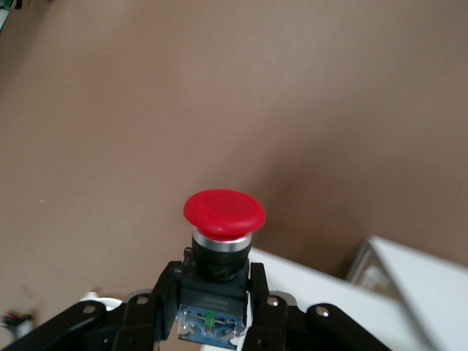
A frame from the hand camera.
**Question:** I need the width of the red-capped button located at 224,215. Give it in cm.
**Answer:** 3.6 centimetres

